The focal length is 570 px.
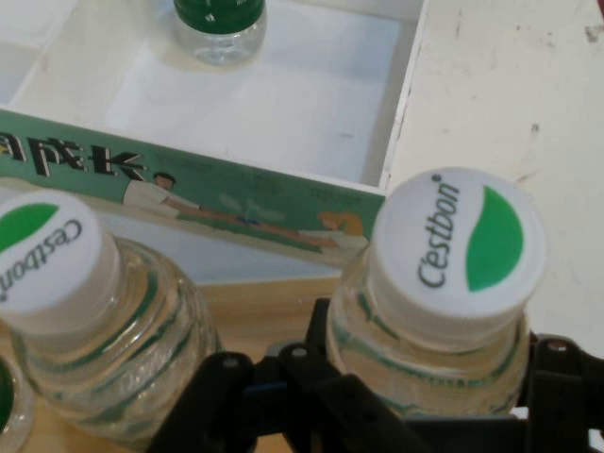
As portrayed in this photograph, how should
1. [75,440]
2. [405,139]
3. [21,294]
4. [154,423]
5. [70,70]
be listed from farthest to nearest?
[405,139] → [70,70] → [75,440] → [154,423] → [21,294]

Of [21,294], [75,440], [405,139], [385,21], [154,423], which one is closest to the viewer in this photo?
[21,294]

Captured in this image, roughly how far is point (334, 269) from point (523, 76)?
0.647ft

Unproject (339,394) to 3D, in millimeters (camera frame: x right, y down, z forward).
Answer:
(7, 33, 112)

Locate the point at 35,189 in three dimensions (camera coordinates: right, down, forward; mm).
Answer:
(-170, -24, 367)

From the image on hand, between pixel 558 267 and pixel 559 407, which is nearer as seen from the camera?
pixel 559 407

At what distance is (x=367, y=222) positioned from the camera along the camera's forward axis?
29.9 centimetres

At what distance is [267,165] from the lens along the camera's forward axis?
0.922 ft

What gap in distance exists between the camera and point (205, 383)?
0.12 m

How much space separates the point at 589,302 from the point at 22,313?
0.30 metres

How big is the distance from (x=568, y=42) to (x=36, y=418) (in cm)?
42.0

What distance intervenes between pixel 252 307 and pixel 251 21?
0.19m

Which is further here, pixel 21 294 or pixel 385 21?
pixel 385 21

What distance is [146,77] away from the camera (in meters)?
0.40

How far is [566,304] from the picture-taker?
327 mm

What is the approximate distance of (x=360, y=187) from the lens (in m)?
0.27

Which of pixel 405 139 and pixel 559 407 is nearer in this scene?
pixel 559 407

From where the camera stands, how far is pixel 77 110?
353 millimetres

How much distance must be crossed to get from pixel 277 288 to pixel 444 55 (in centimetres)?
21.7

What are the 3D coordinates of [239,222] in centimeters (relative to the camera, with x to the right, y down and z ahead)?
(-3.8, -0.2, 33.9)

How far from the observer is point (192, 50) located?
391 millimetres

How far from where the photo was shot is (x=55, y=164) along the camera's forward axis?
0.34 meters

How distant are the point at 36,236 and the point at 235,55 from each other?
0.28 m
